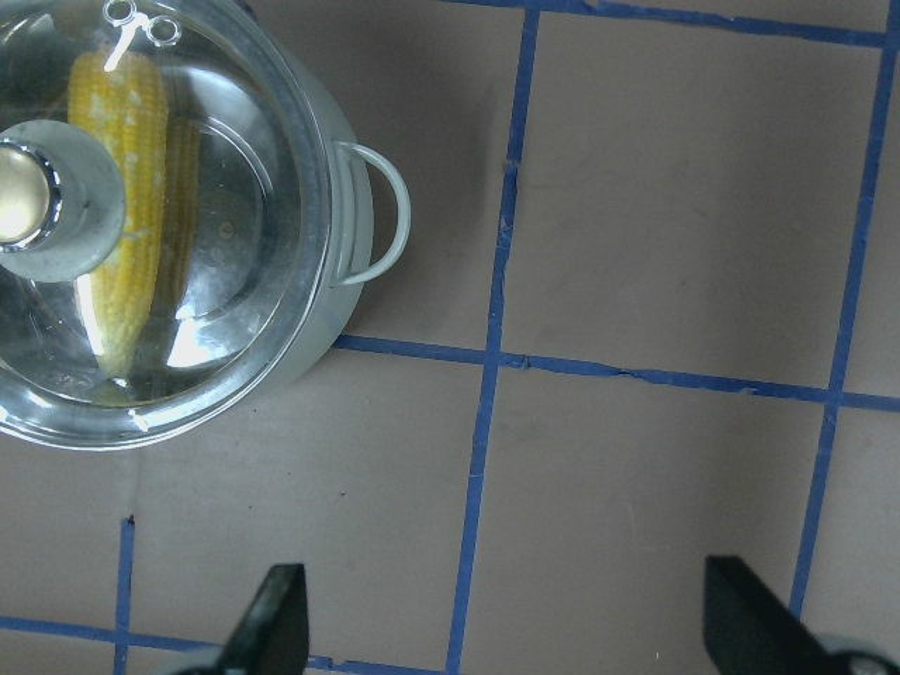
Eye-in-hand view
What's the approach-axis offset to the corn at column 137, row 239 from the fingertips? [centimetres] Digits only.
21.7
How far must the end effector move forward until its tips are level with the lid at column 225, row 267? [centimetres] Digits only.
26.0
With respect to the gripper, is the lid at column 225, row 267 located on the left or on the right?
left
